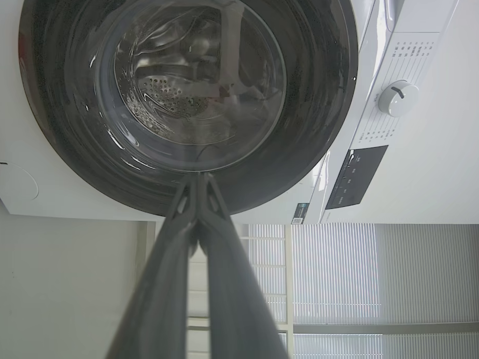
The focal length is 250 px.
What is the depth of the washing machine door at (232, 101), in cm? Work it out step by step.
True span ≈ 48.8 cm
Opposite edges: (28, 101), (350, 101)
Span in the image = 350 - 28 = 322 px
Depth = focal length × true span / span in the image = 250 × 48.8 / 322 = 37.9 cm
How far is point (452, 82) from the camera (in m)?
0.410
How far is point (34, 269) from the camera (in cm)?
73.8
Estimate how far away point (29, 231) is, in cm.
71.9
